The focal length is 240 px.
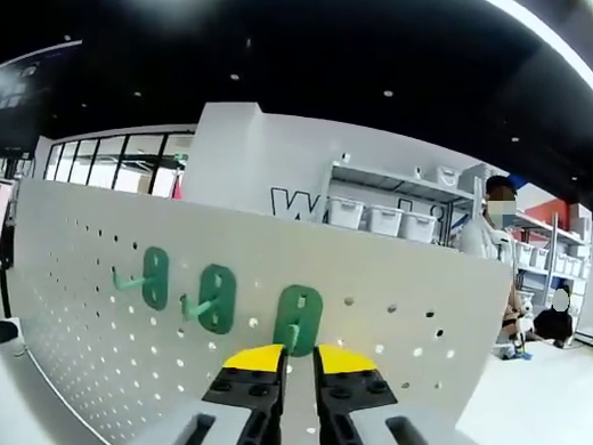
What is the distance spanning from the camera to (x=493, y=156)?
8.093 feet

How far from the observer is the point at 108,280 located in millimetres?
153

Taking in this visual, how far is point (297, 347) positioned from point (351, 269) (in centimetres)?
5.6

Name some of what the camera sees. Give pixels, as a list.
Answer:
- white pegboard (89, 294)

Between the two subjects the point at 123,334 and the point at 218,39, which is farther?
the point at 218,39

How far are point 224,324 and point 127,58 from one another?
3.44 m

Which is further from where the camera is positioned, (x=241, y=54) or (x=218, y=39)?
(x=241, y=54)

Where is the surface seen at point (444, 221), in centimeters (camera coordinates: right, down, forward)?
(173.9, -2.1, 247.1)

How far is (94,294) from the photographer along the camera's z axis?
0.16 meters

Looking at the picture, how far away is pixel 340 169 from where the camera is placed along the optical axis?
2.13m

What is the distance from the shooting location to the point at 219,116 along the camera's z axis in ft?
8.75

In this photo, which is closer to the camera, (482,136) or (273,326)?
(273,326)

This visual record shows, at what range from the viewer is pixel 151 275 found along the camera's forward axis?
0.477 feet

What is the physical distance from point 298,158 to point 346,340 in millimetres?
2677

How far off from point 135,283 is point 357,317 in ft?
0.51

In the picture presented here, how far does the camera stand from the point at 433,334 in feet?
0.39

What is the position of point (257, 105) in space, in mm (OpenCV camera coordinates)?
(-488, -1468, 2752)

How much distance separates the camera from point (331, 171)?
6.673 feet
